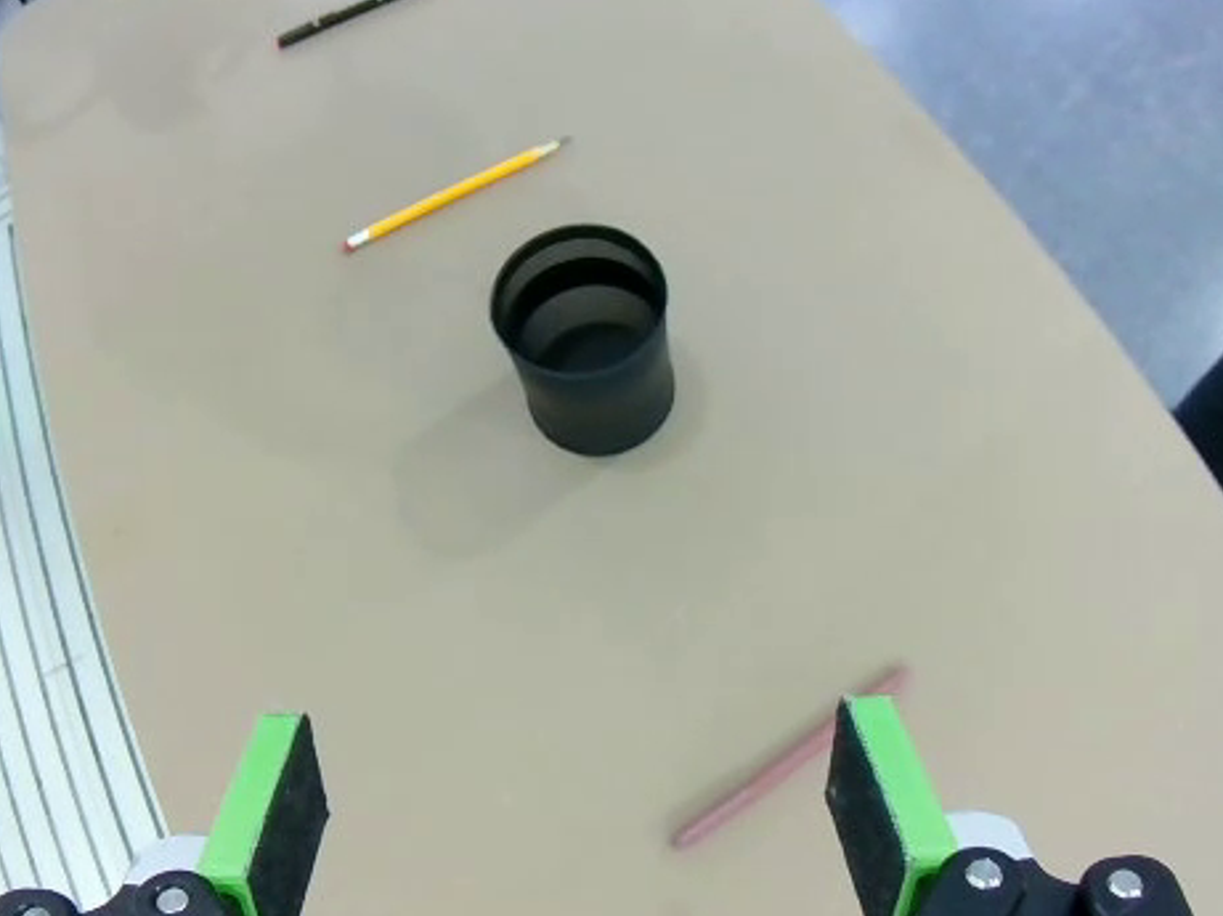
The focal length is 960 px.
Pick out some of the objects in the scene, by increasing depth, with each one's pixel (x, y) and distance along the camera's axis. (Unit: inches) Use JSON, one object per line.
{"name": "pink pencil", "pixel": [760, 784], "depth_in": 17.2}
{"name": "black cup", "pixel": [579, 314], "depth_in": 19.8}

